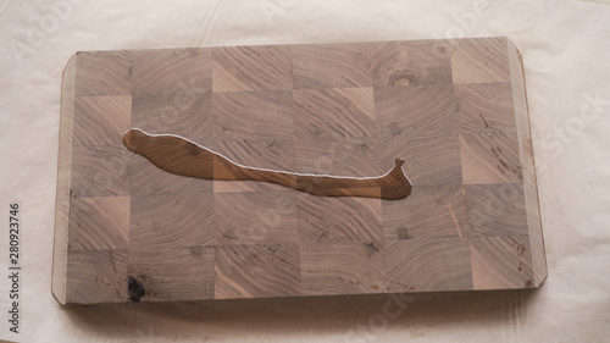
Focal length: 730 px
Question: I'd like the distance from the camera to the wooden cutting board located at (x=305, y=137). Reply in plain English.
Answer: The wooden cutting board located at (x=305, y=137) lies at roughly 62.3 centimeters from the camera.

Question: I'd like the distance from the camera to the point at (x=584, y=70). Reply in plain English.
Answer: The point at (x=584, y=70) lies at roughly 66.9 centimeters from the camera.

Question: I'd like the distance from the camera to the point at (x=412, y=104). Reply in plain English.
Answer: The point at (x=412, y=104) lies at roughly 62.8 centimeters from the camera.

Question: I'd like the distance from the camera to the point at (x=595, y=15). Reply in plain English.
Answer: The point at (x=595, y=15) lies at roughly 68.1 centimeters from the camera.

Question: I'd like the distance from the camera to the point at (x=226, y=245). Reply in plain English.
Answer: The point at (x=226, y=245) lies at roughly 60.7 centimeters from the camera.

